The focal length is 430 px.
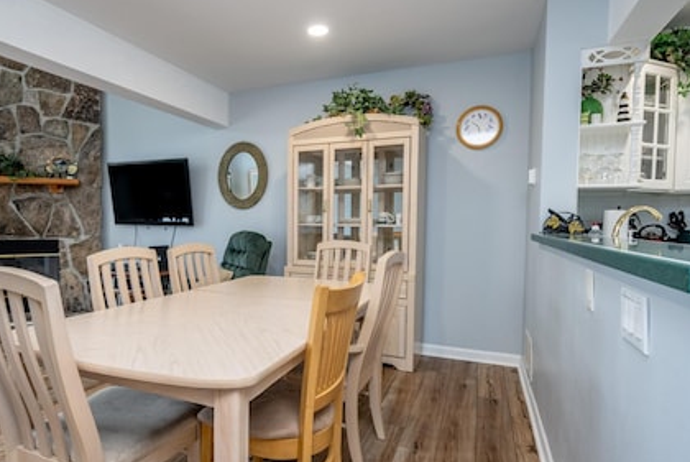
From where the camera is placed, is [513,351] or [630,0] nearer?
[630,0]

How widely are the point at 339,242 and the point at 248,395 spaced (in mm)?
1787

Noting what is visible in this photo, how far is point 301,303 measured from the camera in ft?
6.65

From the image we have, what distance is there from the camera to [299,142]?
140 inches

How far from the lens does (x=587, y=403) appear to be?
4.70 feet

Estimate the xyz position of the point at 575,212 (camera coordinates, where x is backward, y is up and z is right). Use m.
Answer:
(-2.57, 0.10, 1.25)

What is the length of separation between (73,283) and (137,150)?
1749mm

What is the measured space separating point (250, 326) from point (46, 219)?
174 inches

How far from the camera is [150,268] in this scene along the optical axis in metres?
2.12

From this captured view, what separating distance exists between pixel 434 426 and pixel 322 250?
1268 millimetres

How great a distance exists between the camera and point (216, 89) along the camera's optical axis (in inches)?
158

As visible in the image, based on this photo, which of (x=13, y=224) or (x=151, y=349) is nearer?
(x=151, y=349)

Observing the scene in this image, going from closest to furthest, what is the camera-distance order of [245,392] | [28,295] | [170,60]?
[28,295], [245,392], [170,60]

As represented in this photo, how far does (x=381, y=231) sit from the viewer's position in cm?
353

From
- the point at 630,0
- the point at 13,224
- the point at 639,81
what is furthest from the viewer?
the point at 13,224

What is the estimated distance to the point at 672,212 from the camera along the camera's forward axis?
294 centimetres

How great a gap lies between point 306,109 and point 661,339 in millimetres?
3541

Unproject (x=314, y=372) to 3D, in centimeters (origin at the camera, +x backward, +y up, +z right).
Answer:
(-128, -43, -10)

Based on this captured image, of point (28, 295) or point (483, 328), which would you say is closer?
point (28, 295)

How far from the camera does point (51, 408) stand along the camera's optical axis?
3.42 ft

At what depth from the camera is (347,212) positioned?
357 cm

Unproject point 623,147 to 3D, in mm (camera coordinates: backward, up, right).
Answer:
(-2694, 475, 1560)

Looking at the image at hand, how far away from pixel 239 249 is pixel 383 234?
137 cm
